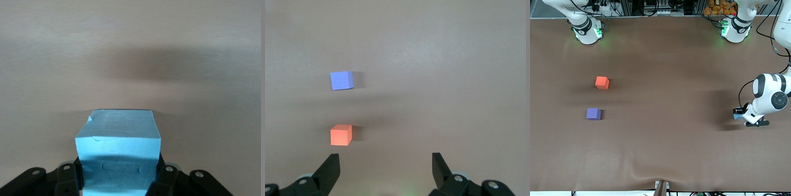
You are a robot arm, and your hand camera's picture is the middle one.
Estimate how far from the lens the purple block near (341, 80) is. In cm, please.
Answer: The distance between the lens and the purple block near (341, 80) is 53.5 centimetres.
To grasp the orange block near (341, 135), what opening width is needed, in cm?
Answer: Measured across, the orange block near (341, 135) comes to 7.9 centimetres.
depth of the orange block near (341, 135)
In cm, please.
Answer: The camera is separated from the orange block near (341, 135) by 57.3 centimetres.
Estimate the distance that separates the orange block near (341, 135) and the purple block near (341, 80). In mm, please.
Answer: The vector from the orange block near (341, 135) to the purple block near (341, 80) has a length of 200 millimetres.
